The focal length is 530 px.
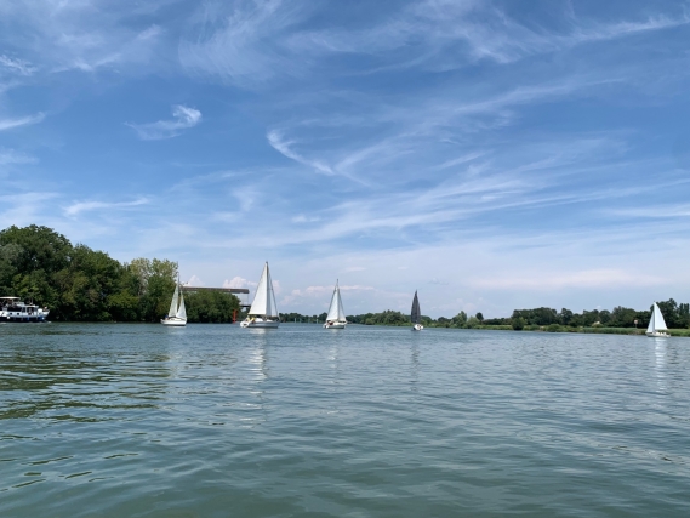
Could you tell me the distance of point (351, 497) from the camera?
8.81 metres

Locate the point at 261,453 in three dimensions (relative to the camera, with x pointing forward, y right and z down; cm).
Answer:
(1142, -180, 419)

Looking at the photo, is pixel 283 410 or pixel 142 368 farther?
pixel 142 368

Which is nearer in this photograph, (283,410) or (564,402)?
(283,410)

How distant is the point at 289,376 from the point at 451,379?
836 centimetres

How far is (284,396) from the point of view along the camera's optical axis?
19.8 m

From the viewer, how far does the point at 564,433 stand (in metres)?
14.3

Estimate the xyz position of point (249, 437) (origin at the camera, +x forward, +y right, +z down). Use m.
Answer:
(12.86, -2.32, 4.34)

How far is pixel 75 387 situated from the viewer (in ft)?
66.8

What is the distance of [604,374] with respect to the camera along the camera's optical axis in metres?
32.3

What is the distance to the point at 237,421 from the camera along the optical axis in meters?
14.7

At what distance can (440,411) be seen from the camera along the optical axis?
17151mm

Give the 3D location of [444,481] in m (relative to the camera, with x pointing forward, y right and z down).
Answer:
(9.78, 1.84, 4.12)

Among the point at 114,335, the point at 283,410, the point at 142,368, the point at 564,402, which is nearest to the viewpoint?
the point at 283,410

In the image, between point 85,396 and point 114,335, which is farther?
point 114,335

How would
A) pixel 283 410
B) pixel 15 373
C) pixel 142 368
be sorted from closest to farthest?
1. pixel 283 410
2. pixel 15 373
3. pixel 142 368

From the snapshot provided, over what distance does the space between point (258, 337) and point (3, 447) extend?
65219mm

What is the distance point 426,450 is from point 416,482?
8.03 feet

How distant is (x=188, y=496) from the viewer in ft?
28.4

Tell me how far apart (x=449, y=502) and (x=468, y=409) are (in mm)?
9555

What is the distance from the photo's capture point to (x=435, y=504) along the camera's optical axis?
8.54m

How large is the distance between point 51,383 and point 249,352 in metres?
23.2

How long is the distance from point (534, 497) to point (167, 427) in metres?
9.10
